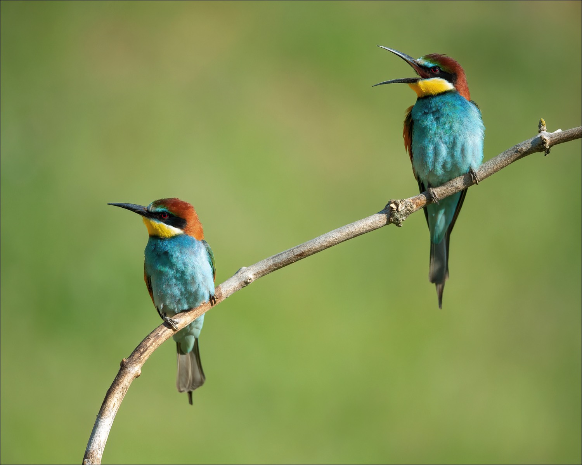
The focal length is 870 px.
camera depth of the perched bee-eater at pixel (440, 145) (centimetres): 74.9
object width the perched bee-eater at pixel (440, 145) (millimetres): 67
